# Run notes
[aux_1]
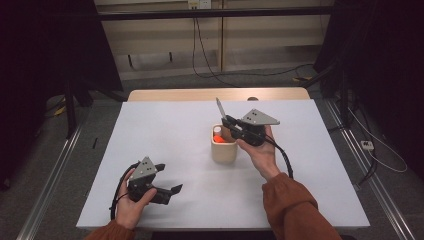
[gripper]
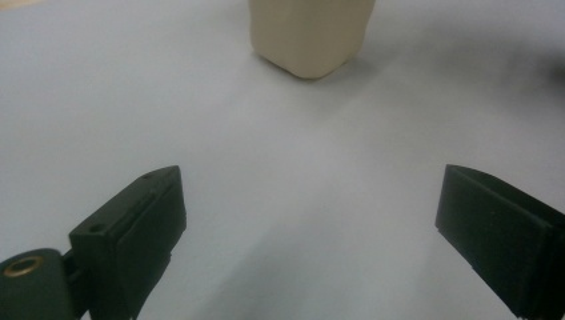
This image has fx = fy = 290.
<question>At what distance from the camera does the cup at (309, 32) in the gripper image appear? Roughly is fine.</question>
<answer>20 cm</answer>
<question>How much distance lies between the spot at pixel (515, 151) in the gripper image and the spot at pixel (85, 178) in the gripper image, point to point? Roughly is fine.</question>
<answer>28 cm</answer>
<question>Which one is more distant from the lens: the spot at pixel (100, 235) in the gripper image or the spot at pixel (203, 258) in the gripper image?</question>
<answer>the spot at pixel (203, 258) in the gripper image</answer>
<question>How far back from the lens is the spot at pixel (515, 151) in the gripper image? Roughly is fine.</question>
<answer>20 cm</answer>
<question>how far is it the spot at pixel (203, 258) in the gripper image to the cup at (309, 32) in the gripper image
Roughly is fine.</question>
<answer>16 cm</answer>
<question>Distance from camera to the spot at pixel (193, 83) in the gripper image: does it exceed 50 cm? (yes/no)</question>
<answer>no</answer>
